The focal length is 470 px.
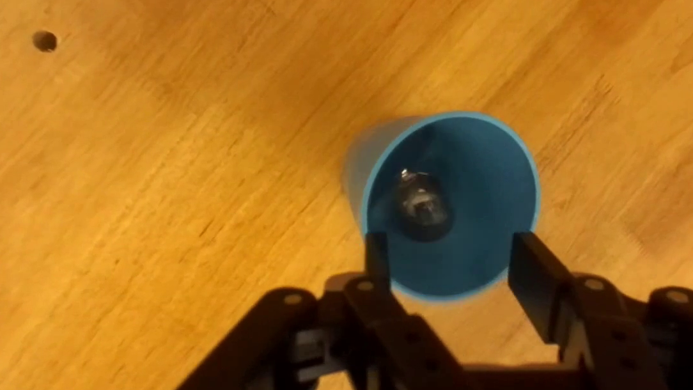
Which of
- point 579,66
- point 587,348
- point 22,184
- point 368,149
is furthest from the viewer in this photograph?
point 579,66

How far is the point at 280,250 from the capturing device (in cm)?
26.3

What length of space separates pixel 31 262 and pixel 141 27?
13.0cm

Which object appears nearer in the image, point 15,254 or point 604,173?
point 15,254

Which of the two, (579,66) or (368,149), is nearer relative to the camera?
(368,149)

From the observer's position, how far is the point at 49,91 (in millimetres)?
228

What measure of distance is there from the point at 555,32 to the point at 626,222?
131 mm

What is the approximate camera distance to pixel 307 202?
0.259 metres

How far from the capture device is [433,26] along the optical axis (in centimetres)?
24.8

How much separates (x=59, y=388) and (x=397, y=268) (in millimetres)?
200

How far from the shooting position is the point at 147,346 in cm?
26.4

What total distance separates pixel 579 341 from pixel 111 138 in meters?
0.222

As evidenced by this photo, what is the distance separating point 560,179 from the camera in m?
0.279

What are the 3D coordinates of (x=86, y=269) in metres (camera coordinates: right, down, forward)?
(-0.134, 0.039, 0.249)

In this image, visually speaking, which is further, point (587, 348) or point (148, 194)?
point (148, 194)

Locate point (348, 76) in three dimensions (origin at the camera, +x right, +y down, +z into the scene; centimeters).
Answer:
(0.1, -6.2, 24.7)

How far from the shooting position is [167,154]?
0.795ft

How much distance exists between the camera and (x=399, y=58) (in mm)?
249

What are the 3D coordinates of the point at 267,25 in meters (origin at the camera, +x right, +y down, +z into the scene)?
(-0.038, -0.083, 0.236)

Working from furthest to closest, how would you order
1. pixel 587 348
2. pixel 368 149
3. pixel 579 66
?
pixel 579 66
pixel 368 149
pixel 587 348

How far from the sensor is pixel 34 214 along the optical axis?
23.9cm

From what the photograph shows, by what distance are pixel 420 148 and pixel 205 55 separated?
0.118m

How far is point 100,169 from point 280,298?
16.6 cm
